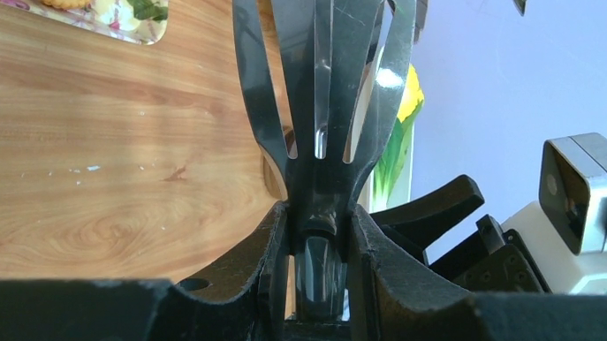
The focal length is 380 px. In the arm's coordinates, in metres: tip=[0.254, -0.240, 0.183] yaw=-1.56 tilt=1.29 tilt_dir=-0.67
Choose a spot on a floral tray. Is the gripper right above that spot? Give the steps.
Floral tray: pixel (124, 14)
Where the gripper would land: (45, 184)
Gap right in the picture ≈ 0.048 m
Gap up in the picture ≈ 0.113 m
Picture right, in the arm's axes = (cos(yaw), sin(yaw)) = (cos(-1.56), sin(-1.56)) = (0.011, -1.000)
Picture up, in the arm's axes = (-sin(yaw), cos(yaw)) = (1.000, 0.011)
Move = gap right × picture right + gap up × picture up = 0.048 × (0.011, -1.000) + 0.113 × (1.000, 0.011) = (0.114, -0.047) m
Target = tip + move = (0.254, -0.240) + (0.114, -0.047) = (0.368, -0.287) m
Length of the move = √(0.114² + (-0.047)²) = 0.123 m
Lined up (within 0.02 m)? 0.123 ≥ 0.02, so no
